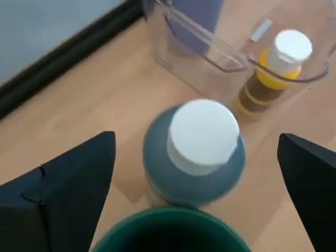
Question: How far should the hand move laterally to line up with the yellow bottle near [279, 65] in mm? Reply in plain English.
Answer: Taken left-right from the claw, the yellow bottle near [279, 65] is located 71 mm to the right.

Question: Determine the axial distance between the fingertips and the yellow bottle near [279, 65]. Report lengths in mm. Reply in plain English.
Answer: The axial distance from the jaws to the yellow bottle near [279, 65] is 112 mm.

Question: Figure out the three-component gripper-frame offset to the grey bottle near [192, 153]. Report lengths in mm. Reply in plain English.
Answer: Reaching the grey bottle near [192, 153] means the fingers travel 1 mm to the left, 3 mm down and 2 mm back.

